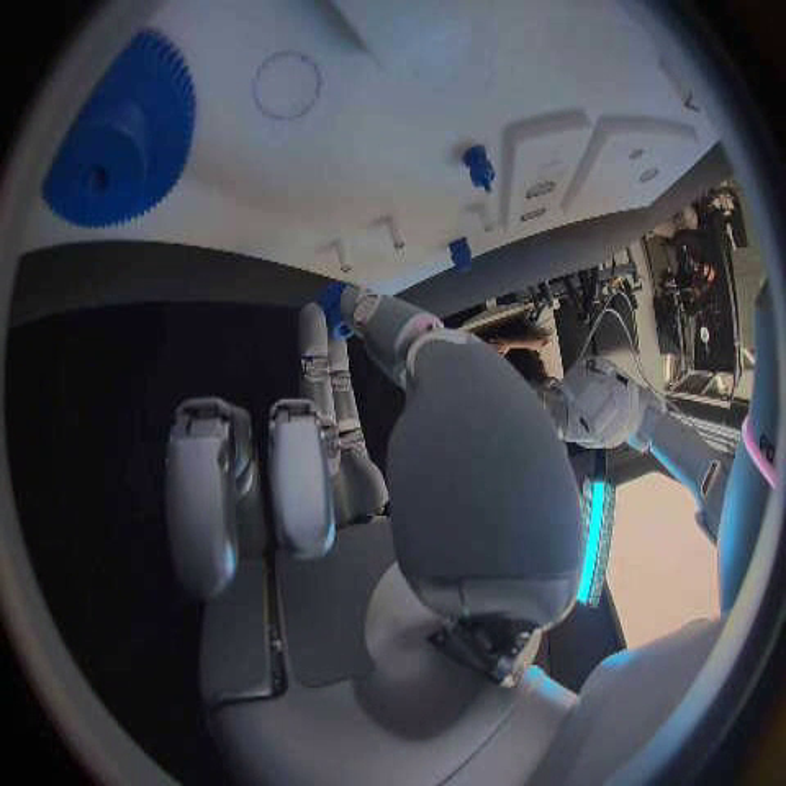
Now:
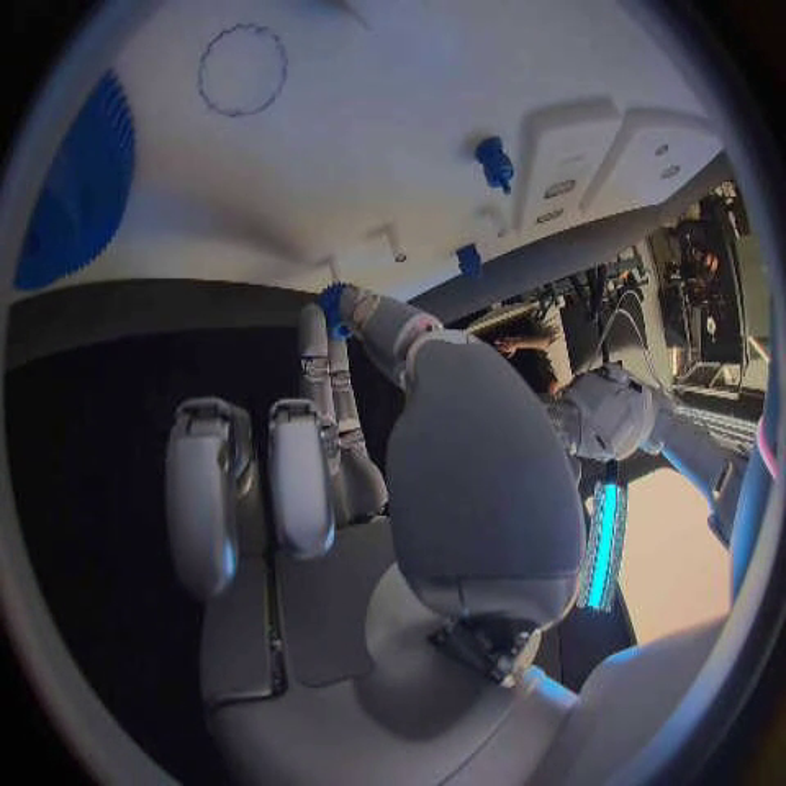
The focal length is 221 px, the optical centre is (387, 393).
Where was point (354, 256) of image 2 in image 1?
[358, 242]
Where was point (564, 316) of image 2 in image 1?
[557, 318]
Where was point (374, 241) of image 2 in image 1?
[376, 228]
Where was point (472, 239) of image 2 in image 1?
[463, 234]
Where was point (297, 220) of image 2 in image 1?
[314, 206]
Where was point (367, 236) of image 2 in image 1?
[371, 225]
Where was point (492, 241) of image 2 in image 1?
[480, 236]
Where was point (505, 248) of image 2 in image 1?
[493, 243]
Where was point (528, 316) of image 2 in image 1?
[522, 317]
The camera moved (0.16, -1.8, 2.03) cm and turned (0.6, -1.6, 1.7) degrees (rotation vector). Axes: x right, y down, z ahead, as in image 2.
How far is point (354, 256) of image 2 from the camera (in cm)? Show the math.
In image 1: (358, 242)
Lens distortion: too large to triangulate
Estimated depth: about 13.9 cm
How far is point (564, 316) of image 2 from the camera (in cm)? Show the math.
In image 1: (557, 318)
Lens distortion: too large to triangulate
Estimated depth: about 105.0 cm
